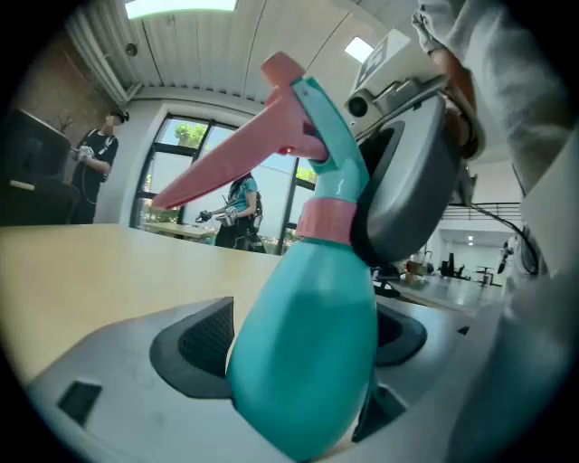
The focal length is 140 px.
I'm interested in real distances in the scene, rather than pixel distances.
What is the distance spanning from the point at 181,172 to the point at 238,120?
127.9 centimetres

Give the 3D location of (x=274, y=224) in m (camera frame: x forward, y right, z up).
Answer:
(2.441, -0.329, 0.139)

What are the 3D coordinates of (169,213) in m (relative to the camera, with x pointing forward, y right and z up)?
(1.757, -1.990, 0.301)

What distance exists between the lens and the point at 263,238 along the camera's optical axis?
238.5 cm

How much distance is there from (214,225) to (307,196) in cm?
176.1

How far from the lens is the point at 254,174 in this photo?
2.245 meters

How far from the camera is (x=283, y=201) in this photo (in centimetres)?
247.6

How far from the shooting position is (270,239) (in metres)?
2.430

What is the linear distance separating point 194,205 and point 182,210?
0.199 metres

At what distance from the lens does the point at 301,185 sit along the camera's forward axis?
100.84 inches

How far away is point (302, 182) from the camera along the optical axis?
256.2 cm

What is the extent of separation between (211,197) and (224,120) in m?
1.393

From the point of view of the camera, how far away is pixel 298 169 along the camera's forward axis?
251.1cm

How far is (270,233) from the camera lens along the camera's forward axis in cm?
241.9

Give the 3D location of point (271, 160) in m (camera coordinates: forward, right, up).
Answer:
(2.345, -0.389, 1.338)

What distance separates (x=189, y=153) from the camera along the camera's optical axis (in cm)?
173.9

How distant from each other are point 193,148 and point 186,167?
0.341 m
